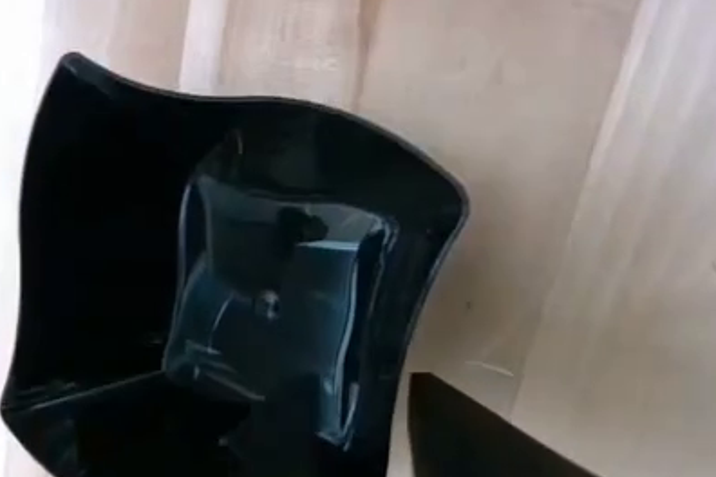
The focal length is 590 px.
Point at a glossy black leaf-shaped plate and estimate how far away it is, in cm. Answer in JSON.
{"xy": [243, 223], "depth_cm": 11.9}
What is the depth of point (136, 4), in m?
0.14
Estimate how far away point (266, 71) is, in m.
0.13
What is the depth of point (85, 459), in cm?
12.3
